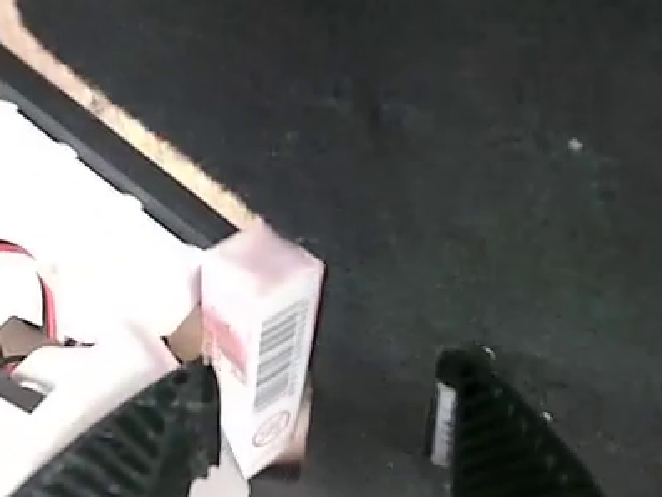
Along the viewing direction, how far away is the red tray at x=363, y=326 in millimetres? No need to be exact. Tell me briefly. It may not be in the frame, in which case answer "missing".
missing
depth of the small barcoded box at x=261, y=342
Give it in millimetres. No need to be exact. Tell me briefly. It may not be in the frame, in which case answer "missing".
About 134 mm from the camera.
